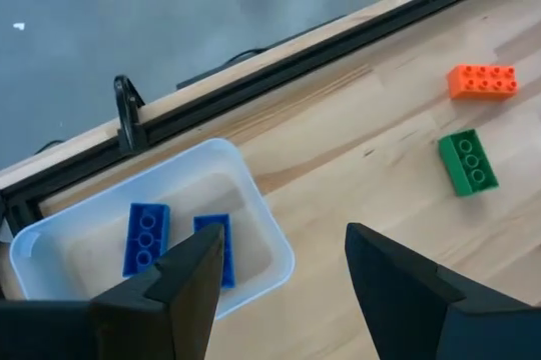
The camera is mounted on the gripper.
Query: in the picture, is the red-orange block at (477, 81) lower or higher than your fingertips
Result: higher
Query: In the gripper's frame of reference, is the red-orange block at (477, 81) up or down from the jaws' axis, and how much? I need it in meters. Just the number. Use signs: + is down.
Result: -0.040
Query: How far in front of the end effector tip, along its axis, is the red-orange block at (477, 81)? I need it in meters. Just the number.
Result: 0.270
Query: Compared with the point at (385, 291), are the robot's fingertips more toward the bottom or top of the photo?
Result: top
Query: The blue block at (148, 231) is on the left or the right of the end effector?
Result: left
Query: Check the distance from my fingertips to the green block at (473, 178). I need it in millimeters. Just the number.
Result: 293
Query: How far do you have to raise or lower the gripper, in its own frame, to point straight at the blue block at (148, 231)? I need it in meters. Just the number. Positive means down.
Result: +0.085
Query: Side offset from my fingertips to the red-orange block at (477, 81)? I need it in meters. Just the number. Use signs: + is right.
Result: +0.224
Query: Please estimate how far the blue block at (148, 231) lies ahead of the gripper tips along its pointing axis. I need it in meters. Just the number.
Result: 0.162
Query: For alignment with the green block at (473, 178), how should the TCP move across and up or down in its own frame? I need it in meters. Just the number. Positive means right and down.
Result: +0.201, +0.050
